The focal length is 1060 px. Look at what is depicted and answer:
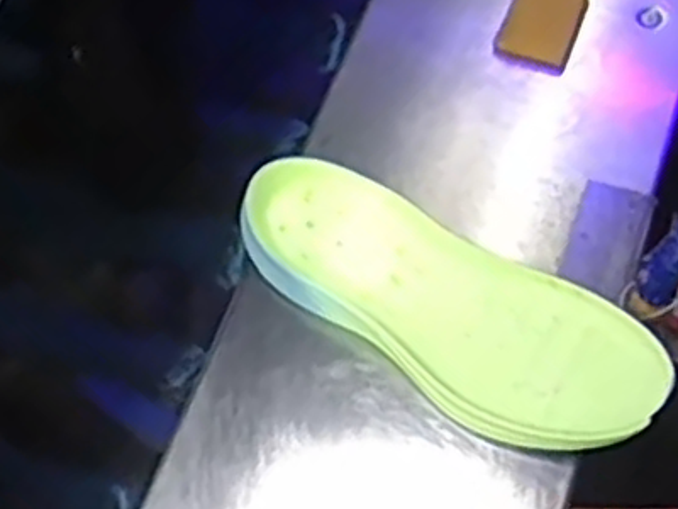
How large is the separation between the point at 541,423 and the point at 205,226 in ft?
0.962

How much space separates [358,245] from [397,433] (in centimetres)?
12.2

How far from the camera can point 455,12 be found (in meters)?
0.787

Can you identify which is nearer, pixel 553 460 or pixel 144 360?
pixel 553 460

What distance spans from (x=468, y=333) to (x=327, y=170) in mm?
139

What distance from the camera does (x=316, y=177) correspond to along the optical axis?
68.7 cm

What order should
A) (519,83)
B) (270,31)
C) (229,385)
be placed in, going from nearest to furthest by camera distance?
(229,385), (519,83), (270,31)

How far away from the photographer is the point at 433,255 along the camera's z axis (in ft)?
2.153

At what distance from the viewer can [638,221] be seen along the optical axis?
67.4 cm

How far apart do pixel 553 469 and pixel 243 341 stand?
20.9 centimetres

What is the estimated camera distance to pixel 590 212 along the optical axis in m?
0.675

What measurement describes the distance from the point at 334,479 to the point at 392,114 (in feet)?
0.872

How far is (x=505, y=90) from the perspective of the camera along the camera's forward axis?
29.17 inches

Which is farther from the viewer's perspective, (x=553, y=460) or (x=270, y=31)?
(x=270, y=31)

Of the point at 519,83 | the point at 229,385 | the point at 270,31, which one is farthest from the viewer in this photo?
the point at 270,31

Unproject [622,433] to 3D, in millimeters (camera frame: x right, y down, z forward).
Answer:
(160, 101, 579)

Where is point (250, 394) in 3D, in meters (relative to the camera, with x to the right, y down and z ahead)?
(-0.053, 0.086, 0.660)

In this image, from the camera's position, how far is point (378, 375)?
0.651m

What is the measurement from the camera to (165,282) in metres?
0.820

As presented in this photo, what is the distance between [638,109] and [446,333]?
221 millimetres

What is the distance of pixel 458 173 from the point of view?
70.6 centimetres

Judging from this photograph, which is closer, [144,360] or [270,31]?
[144,360]

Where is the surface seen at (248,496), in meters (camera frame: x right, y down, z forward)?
(-0.053, 0.143, 0.635)
